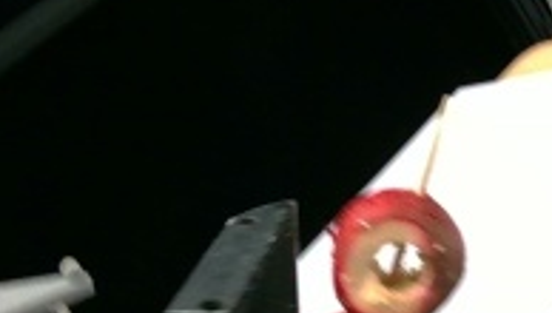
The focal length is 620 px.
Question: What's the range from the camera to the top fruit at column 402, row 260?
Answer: Roughly 4.6 in

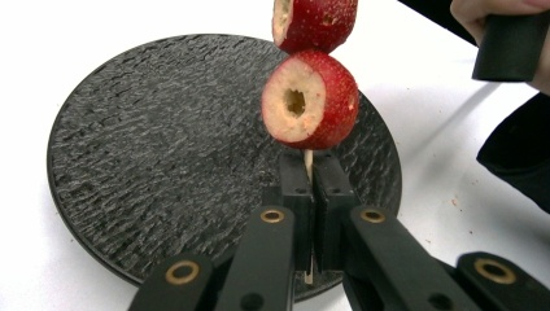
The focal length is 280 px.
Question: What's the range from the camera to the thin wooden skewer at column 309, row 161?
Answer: Roughly 3.7 in

